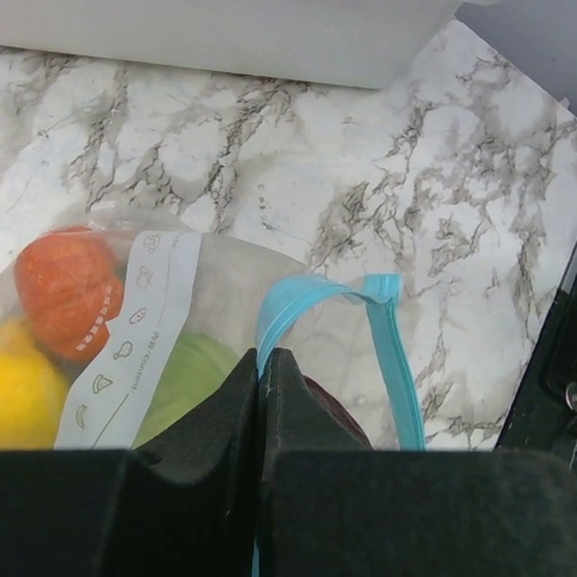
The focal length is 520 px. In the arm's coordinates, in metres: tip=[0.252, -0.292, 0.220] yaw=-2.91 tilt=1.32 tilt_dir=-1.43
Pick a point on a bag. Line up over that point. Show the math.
Bag: pixel (11, 396)
Where the gripper would land: (173, 455)
Offset right in the image ≈ -0.087 m
Offset up in the image ≈ 0.015 m
Image right, in the arm's axes = (cos(yaw), sin(yaw)) = (cos(-2.91), sin(-2.91)) = (-0.973, -0.230)
Image up, in the arm's axes = (-sin(yaw), cos(yaw)) = (0.230, -0.973)
Move = offset right · image right + offset up · image up = -0.087 · (-0.973, -0.230) + 0.015 · (0.230, -0.973) = (0.088, 0.005) m
New position = tip + move = (0.252, -0.292) + (0.088, 0.005) = (0.340, -0.287) m
Distance to move = √(0.088² + 0.005²) = 0.088 m
Lined up to begin with (within 0.02 m)? 0.088 ≥ 0.02, so no
